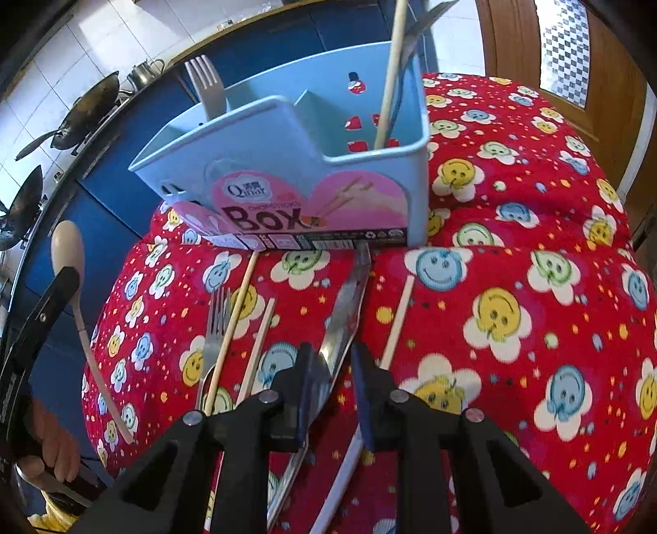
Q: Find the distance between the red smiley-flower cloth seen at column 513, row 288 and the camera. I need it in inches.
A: Approx. 4.3 inches
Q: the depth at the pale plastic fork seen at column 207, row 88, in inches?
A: Approx. 4.1 inches
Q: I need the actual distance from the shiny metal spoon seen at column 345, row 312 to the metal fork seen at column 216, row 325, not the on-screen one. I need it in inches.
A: Approx. 3.8 inches
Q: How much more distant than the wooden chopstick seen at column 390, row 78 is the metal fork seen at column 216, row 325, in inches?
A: Approx. 3.1 inches
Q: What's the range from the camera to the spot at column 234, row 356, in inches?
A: Approx. 5.9 inches
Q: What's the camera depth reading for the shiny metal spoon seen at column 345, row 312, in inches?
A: Approx. 5.3 inches
